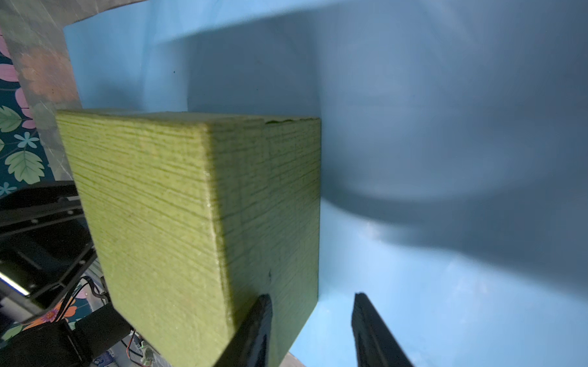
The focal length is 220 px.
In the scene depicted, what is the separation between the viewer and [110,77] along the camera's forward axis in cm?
24.2

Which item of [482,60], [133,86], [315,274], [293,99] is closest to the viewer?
[482,60]

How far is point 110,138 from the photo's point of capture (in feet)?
0.323

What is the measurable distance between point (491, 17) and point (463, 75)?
1.9 cm

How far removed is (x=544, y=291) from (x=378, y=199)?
75 mm

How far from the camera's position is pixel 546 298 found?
0.084 m

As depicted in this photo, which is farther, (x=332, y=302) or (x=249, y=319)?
(x=332, y=302)

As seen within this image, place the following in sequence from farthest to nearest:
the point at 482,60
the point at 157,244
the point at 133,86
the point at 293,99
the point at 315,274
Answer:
the point at 133,86 > the point at 315,274 > the point at 293,99 > the point at 157,244 > the point at 482,60

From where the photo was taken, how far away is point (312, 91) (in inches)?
4.65

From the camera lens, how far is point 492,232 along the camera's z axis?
89mm

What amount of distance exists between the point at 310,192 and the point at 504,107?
0.293 ft

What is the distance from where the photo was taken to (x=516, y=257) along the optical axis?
8.6cm

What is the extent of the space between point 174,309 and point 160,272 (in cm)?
1.8

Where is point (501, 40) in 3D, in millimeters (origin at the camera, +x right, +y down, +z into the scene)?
(75, -49, 72)

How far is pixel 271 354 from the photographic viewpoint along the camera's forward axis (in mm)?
110

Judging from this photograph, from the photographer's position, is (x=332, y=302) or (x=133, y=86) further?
(x=133, y=86)

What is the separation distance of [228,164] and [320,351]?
17.1 cm

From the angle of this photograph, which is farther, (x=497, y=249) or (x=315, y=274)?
(x=315, y=274)

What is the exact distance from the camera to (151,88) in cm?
20.4

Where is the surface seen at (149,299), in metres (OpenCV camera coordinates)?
(-0.076, 0.058, 0.123)

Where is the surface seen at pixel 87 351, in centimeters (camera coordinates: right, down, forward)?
(-30.9, 23.7, 35.9)

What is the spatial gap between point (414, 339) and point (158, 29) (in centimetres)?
27.2

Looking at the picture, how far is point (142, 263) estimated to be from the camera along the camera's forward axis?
0.379ft
